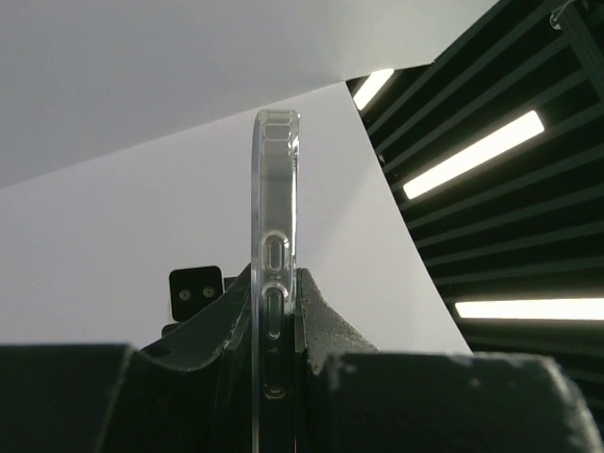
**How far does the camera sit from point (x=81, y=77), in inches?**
22 in or so.

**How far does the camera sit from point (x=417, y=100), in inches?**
100 in or so.

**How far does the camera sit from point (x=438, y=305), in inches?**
38 in or so.

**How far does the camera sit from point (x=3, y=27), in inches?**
17 in or so.

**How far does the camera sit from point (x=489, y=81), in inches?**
80 in or so.

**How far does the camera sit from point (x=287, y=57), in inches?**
30 in or so.

